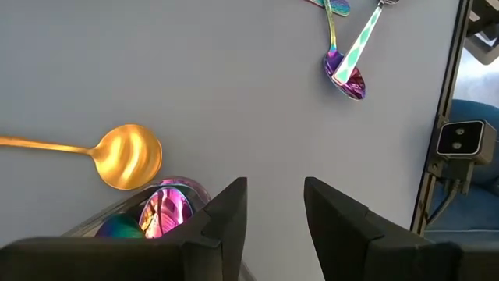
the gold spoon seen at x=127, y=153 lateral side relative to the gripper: left
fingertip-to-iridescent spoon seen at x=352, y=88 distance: 19.2 cm
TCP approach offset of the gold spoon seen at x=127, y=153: 7.5 cm
